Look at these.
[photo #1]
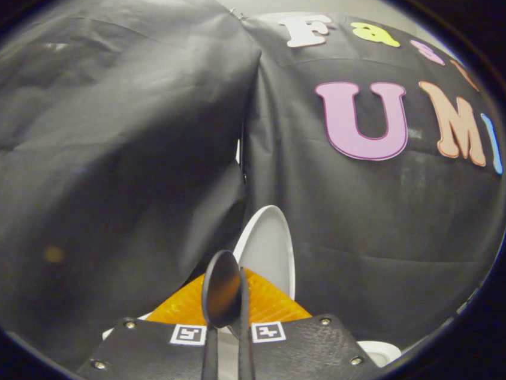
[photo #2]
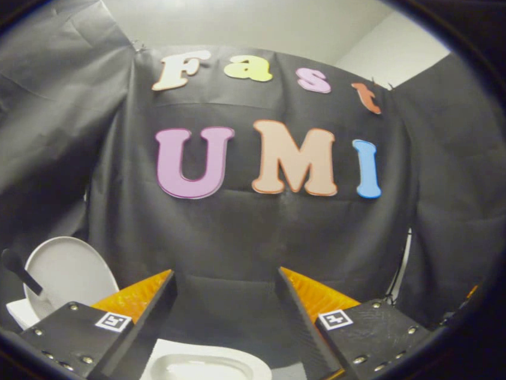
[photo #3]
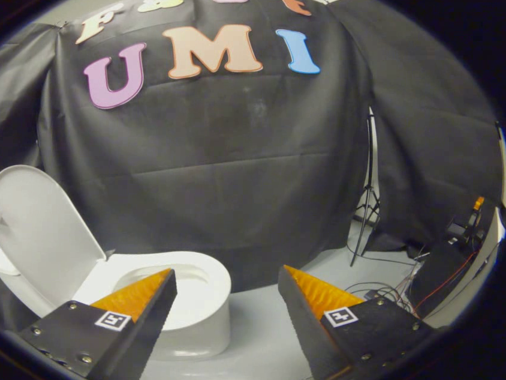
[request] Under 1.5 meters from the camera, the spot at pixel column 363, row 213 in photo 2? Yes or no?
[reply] yes
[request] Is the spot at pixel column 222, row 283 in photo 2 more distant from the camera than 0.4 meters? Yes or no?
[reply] yes
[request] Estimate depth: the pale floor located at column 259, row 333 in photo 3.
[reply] The depth is 0.572 meters.
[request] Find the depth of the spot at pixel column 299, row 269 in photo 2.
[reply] It's 0.679 meters away.
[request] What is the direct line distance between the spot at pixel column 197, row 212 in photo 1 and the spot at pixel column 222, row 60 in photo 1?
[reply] 0.523 meters or so.
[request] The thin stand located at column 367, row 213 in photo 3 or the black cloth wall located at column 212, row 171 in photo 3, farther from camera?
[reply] The thin stand sits farther back.
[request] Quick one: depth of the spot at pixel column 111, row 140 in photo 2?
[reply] About 0.650 meters from the camera.
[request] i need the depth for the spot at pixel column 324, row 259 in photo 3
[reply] About 1.026 meters.
